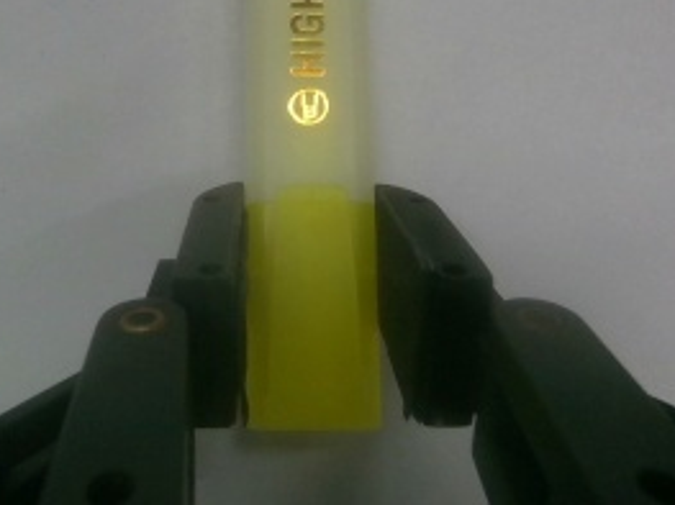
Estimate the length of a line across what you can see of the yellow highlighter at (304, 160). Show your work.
True size ≈ 2.1 cm
Endpoints: (250, 160), (370, 160)
Size in the image = 370 − 250 = 120 px
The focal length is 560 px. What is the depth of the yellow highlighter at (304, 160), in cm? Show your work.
Distance = focal length × true size / size in the image = 560 × 2.1 / 120 = 9.8 cm
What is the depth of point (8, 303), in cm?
11.0
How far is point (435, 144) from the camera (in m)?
0.122
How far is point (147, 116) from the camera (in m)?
0.121
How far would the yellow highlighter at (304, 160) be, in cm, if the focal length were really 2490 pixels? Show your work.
Distance = focal length × true size / size in the image = 2490 × 2.1 / 120 = 43.6 cm
